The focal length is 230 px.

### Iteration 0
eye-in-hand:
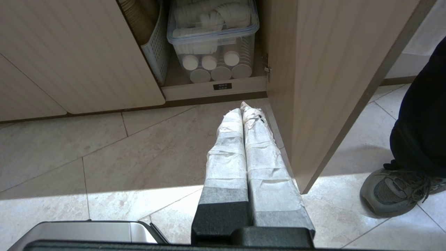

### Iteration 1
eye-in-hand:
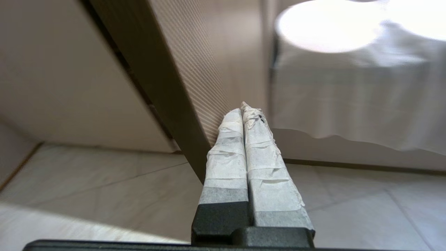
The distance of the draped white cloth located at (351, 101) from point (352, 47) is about 13.9 cm.
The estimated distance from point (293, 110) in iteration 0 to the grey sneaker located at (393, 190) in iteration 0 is 42.9 cm.
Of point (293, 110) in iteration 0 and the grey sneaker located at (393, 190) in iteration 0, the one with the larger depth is the grey sneaker located at (393, 190) in iteration 0.
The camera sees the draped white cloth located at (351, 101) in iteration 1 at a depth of 58.6 cm.
